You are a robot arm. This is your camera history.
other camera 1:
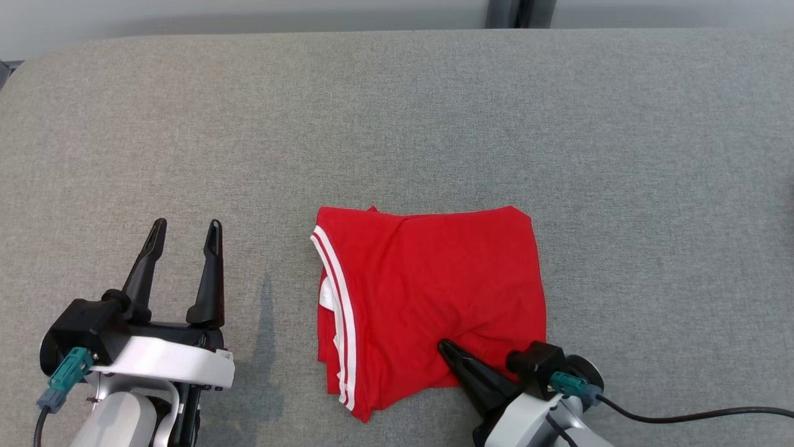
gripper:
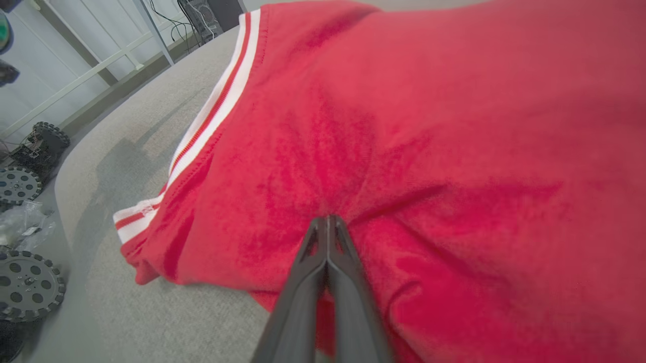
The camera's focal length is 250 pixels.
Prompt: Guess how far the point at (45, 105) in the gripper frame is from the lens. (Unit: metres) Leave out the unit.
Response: 1.45

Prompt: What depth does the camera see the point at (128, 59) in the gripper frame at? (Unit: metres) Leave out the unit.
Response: 1.63

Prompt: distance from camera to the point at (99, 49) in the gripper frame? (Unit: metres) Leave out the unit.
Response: 1.52

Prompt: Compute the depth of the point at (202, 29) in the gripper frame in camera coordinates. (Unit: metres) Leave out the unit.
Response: 1.21

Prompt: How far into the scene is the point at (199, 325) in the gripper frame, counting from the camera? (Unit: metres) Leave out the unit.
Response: 0.12

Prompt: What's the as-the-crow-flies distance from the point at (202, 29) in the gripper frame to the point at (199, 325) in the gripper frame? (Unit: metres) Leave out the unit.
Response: 1.52

